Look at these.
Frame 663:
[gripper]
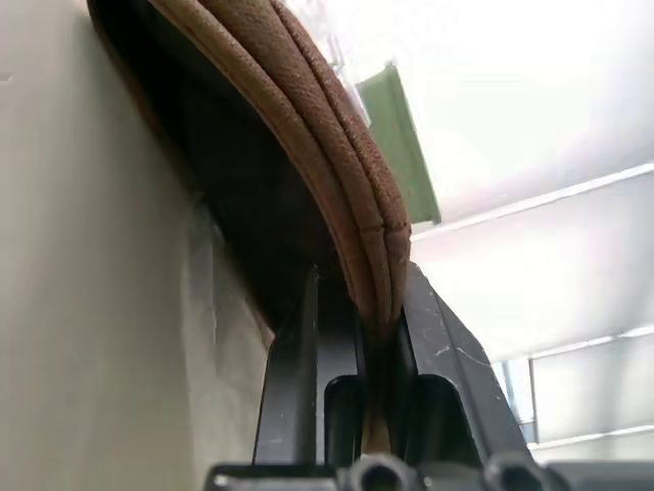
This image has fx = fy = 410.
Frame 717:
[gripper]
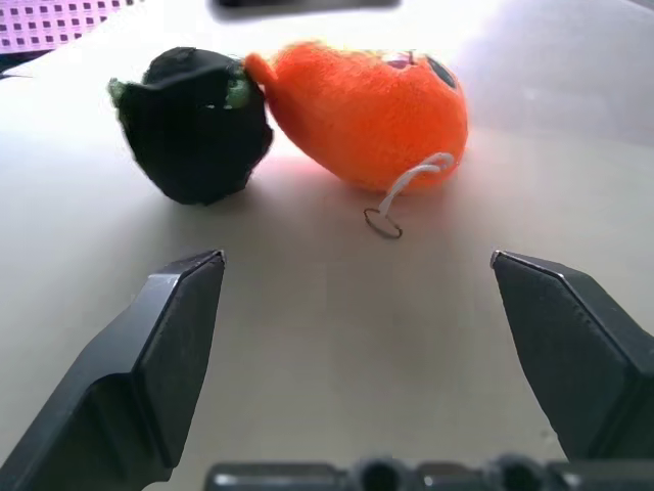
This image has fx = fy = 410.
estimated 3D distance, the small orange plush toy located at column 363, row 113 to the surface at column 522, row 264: 3.6 in
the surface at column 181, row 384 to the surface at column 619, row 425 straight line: 2.9 in
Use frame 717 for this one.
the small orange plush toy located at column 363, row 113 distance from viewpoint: 6.2 in
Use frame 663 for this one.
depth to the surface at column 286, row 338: 2.6 in
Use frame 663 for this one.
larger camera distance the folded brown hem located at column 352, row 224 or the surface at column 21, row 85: the surface at column 21, row 85
